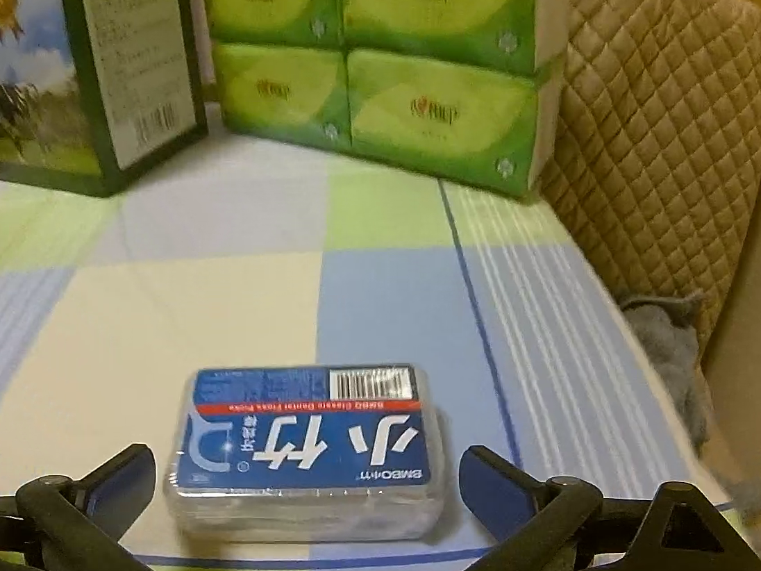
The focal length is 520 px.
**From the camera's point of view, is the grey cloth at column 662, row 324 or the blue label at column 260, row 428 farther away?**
The grey cloth

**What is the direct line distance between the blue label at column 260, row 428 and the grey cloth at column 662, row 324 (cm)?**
55.5 centimeters

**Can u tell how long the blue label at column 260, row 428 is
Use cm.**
7.5 centimeters

